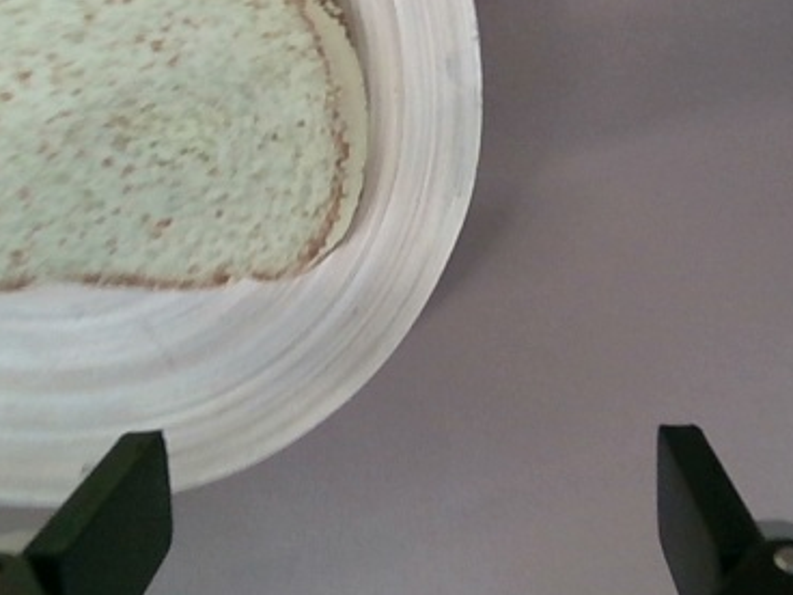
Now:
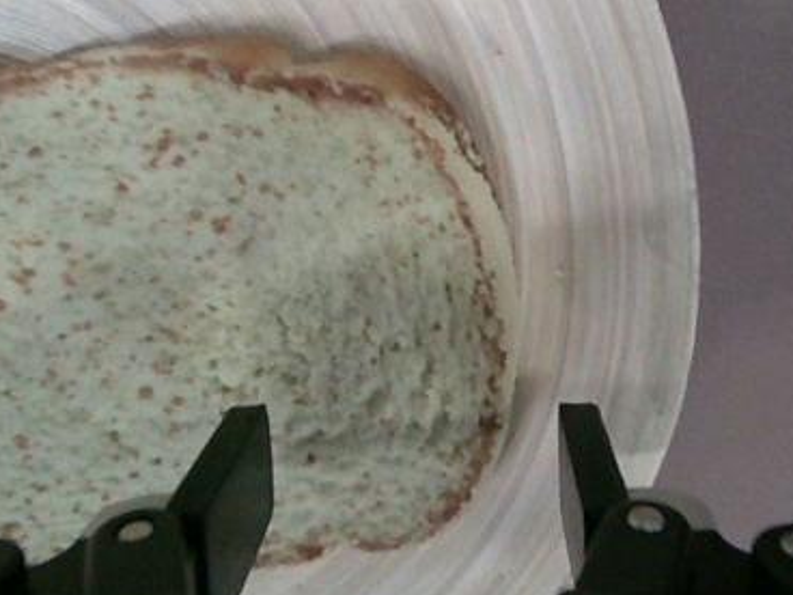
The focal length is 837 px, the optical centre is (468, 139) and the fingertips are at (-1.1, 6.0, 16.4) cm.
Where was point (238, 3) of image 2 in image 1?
out of view
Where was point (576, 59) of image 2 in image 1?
out of view
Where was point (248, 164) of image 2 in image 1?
[174, 4]
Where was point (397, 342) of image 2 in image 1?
[275, 133]
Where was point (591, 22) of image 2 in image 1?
out of view
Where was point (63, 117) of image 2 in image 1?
out of view
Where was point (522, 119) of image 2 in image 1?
out of view
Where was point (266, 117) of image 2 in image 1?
out of view
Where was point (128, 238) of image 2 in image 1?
[94, 52]
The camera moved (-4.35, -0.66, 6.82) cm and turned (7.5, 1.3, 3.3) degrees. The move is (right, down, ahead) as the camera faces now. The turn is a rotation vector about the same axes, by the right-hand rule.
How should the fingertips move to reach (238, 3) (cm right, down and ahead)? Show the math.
Match in image 1: out of view, so can't triangulate
Depth by eye: about 15.9 cm
Right of the camera = (x - centre x) * depth / focal length = (238 - 468) * 15.9 / 837 = -4.4 cm
Down from the camera = (y - centre y) * depth / focal length = (3 - 139) * 15.9 / 837 = -2.6 cm
From the fingertips = (right, down, depth) - fingertips = (-4.4, -2.6, 15.9) - (-1.1, 6.0, 16.4) = (-3.3, -8.6, -0.5) cm
Between the fingers? no
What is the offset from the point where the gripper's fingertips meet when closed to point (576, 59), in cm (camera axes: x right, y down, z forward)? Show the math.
Match in image 1: out of view, so can't triangulate
Depth by eye: about 14.8 cm
Right of the camera = (x - centre x) * depth / focal length = (576 - 468) * 14.8 / 837 = 1.9 cm
Down from the camera = (y - centre y) * depth / focal length = (59 - 139) * 14.8 / 837 = -1.4 cm
From the fingertips = (right, down, depth) - fingertips = (1.9, -1.4, 14.8) - (-1.1, 6.0, 16.4) = (3.0, -7.4, -1.6) cm
Between the fingers? no
